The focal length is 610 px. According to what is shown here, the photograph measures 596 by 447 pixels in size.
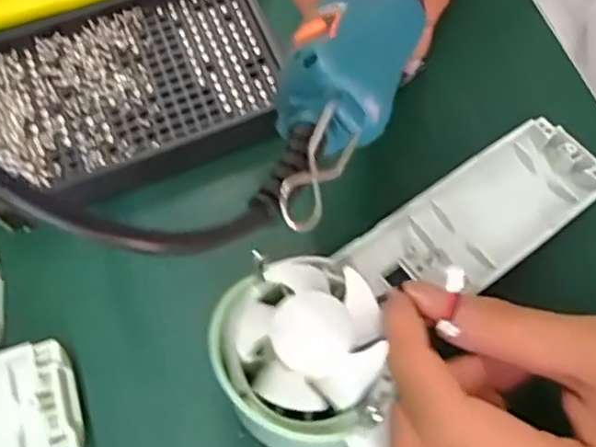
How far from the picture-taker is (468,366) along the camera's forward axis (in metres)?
0.202

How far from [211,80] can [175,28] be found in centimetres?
3.5

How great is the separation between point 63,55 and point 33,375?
14.5 cm

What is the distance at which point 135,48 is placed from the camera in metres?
0.286

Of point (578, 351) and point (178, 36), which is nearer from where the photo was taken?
point (578, 351)

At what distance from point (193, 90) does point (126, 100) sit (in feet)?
0.100

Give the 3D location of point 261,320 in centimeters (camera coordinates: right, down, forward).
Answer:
(-1.2, 3.1, 20.6)

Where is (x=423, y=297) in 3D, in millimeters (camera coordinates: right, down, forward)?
(42, 24, 206)

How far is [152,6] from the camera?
0.292m

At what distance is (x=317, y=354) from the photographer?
0.202m

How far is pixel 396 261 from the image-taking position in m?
0.242

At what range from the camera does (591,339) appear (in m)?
0.191

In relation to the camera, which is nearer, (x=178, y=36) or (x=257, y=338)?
(x=257, y=338)

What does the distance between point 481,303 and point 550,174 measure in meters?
0.087

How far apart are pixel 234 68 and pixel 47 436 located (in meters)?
0.166

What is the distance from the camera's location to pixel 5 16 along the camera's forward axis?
278 millimetres

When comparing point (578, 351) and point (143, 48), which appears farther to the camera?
point (143, 48)

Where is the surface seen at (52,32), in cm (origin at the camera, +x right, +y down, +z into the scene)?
(-11.7, -9.2, 28.5)

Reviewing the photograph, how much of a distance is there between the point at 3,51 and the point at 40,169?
67 millimetres

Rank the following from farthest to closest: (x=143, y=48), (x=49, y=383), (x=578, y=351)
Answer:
1. (x=143, y=48)
2. (x=49, y=383)
3. (x=578, y=351)

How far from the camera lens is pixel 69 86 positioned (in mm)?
279

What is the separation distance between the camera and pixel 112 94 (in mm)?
277

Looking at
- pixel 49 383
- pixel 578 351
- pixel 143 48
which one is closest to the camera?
pixel 578 351
